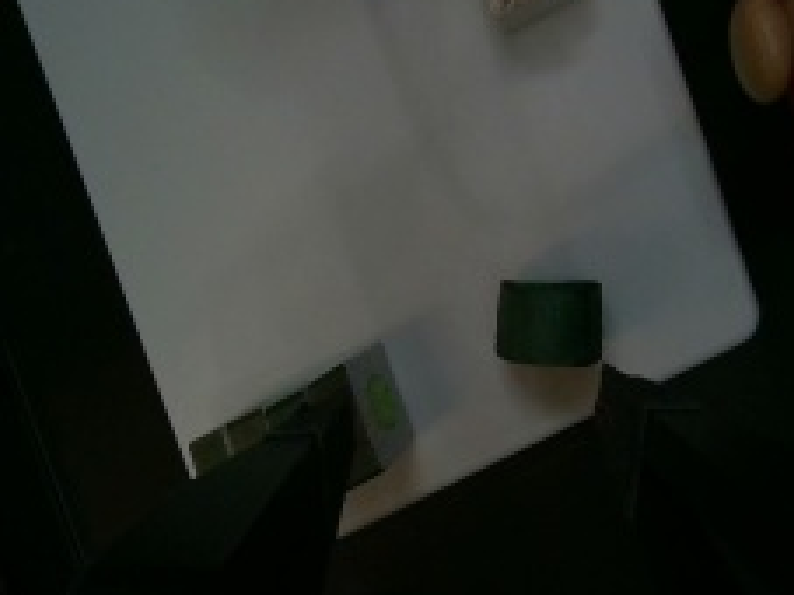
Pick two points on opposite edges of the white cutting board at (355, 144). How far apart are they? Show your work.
Real size ≈ 27.1 cm
Edge pixels: (104, 235), (667, 32)
Apparent size = √((667 − 104)² + (235 − 32)²) = 598 px
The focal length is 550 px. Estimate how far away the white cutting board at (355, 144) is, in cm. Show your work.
Distance from the camera = focal length × real size ÷ apparent size = 550 × 27.1 ÷ 598 = 24.9 cm
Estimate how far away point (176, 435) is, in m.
0.282
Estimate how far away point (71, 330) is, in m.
0.294
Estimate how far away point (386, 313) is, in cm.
24.2
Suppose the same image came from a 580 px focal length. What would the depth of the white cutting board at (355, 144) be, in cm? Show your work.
Distance from the camera = focal length × real size ÷ apparent size = 580 × 27.1 ÷ 598 = 26.3 cm
